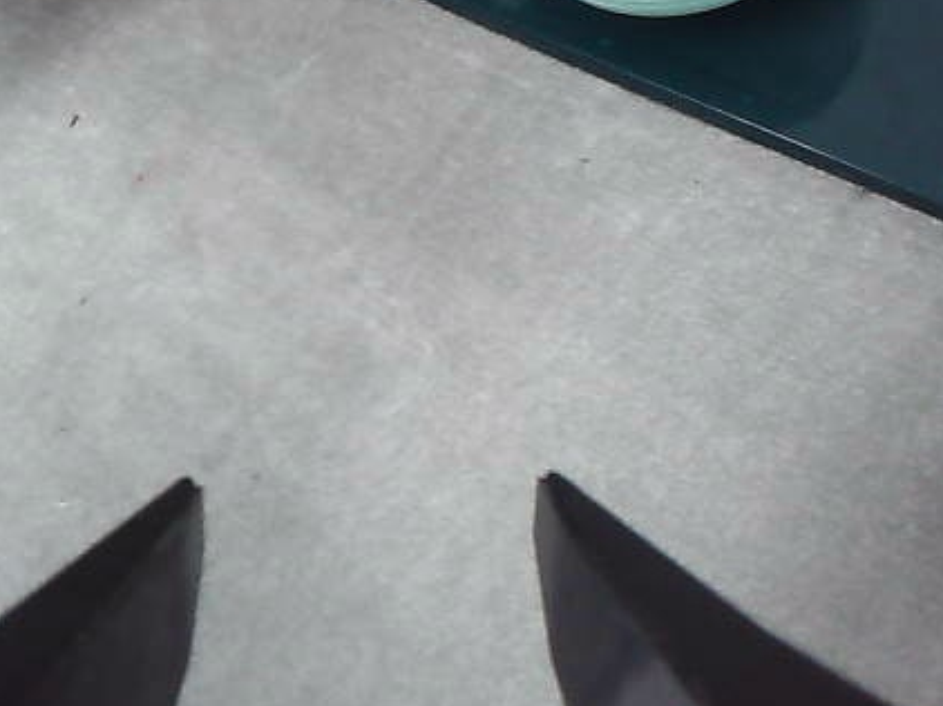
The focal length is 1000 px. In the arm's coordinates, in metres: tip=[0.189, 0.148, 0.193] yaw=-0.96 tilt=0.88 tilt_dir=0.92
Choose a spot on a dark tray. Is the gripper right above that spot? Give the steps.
Dark tray: at (894, 68)
Going straight down, the gripper lands at: (587, 647)
Error right in the image ≈ 0.104 m
Error up in the image ≈ 0.155 m
Image right, in the arm's axes = (cos(yaw), sin(yaw)) = (cos(-0.96), sin(-0.96)) = (0.574, -0.819)
Image up, in the arm's axes = (-sin(yaw), cos(yaw)) = (0.819, 0.574)
Move = error right × image right + error up × image up = 0.104 × (0.574, -0.819) + 0.155 × (0.819, 0.574) = (0.187, 0.004) m
Target = tip + move = (0.189, 0.148) + (0.187, 0.004) = (0.376, 0.152) m
Length of the move = √(0.187² + 0.004²) = 0.187 m
Lined up (within 0.02 m)? 0.187 ≥ 0.02, so no
